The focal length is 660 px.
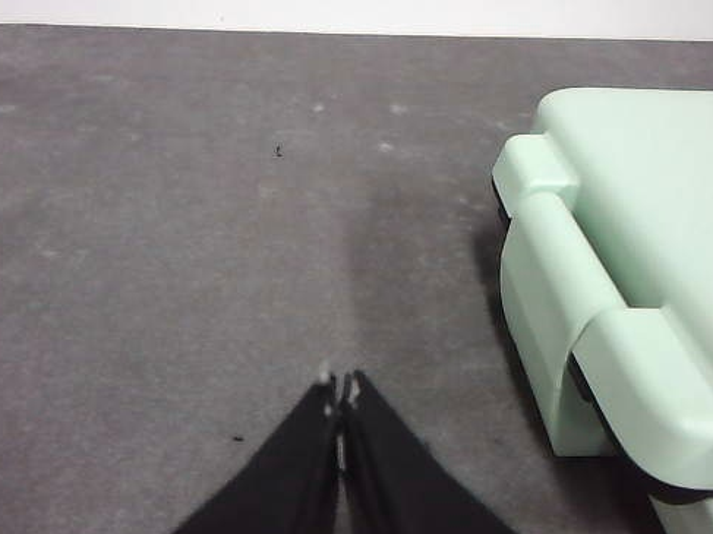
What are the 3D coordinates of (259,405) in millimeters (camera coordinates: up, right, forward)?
(-56, -39, 269)

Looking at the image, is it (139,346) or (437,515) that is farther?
(139,346)

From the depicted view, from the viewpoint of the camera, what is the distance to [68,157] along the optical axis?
426 mm

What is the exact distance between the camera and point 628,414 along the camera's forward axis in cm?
18.5

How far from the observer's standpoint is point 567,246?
245mm

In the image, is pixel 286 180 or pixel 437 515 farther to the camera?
pixel 286 180

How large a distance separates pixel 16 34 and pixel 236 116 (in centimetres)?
29.0

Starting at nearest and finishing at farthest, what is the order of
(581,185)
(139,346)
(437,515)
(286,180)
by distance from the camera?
(437,515) < (581,185) < (139,346) < (286,180)

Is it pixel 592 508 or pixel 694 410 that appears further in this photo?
pixel 592 508

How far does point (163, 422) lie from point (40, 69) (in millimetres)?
413

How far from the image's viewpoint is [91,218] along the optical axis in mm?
370

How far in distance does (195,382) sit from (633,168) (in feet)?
0.643

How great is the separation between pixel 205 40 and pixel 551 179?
0.466 meters

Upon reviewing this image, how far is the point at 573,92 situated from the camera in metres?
0.329

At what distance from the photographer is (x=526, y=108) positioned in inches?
20.87

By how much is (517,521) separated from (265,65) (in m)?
0.462

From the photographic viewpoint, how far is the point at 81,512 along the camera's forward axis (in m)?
0.227

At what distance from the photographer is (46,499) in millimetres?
231

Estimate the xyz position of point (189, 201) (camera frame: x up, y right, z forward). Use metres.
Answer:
(0.039, -0.099, 0.390)

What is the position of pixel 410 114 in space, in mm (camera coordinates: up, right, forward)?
(118, 42, 512)

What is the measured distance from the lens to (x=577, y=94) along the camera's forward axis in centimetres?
32.6

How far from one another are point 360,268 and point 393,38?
15.72 inches

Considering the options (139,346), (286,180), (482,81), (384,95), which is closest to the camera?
(139,346)
